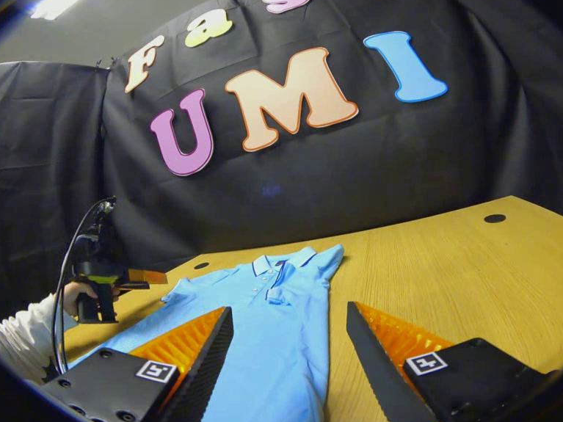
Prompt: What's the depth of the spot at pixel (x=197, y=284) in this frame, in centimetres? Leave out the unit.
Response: 56.6

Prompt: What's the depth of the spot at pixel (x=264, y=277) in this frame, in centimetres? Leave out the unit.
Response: 51.6

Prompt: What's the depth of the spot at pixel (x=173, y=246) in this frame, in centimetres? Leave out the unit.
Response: 93.8

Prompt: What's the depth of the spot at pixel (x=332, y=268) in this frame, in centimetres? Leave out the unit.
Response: 44.0

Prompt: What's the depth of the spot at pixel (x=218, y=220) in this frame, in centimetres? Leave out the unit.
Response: 82.1

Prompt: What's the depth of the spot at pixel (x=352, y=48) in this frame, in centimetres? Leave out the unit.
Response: 52.2

